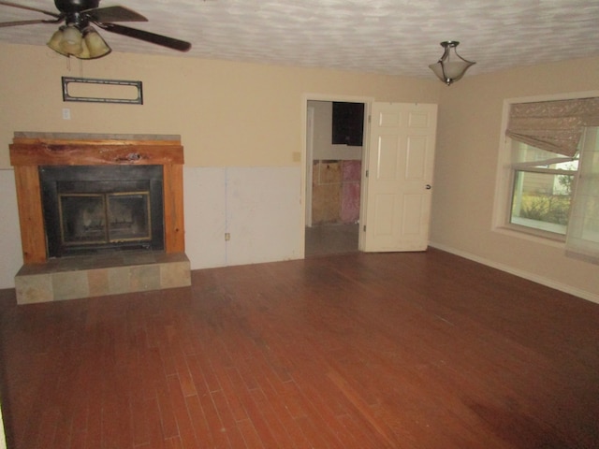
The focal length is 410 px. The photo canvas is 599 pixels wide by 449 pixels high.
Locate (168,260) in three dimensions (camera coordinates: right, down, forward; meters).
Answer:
(-1.34, 0.37, 4.21)

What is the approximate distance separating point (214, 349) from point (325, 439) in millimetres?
1168

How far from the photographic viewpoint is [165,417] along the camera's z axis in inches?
89.0

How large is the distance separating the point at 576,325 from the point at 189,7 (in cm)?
393

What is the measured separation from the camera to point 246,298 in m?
3.95

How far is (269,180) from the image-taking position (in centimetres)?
500

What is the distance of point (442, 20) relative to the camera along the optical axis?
9.61 ft

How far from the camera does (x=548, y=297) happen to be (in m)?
4.08

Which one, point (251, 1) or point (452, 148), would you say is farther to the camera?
point (452, 148)

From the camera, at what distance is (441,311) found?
372cm

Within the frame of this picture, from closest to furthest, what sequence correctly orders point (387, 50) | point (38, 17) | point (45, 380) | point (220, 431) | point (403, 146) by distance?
point (220, 431)
point (45, 380)
point (38, 17)
point (387, 50)
point (403, 146)

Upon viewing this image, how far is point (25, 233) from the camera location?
394 centimetres

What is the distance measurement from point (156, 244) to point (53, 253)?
0.99m

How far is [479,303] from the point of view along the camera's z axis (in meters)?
3.92

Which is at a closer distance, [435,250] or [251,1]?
[251,1]

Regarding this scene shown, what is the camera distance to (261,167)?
4.95m

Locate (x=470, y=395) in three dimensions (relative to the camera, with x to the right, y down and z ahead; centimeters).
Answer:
(104, 104, 250)

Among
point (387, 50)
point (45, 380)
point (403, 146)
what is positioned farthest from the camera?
point (403, 146)

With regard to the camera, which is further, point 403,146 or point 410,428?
point 403,146

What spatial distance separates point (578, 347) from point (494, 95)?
3079 millimetres

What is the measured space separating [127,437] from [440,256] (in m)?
4.44

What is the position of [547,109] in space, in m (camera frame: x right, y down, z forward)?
(2.64, -1.22, 4.34)

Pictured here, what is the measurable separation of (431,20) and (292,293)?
2.66m
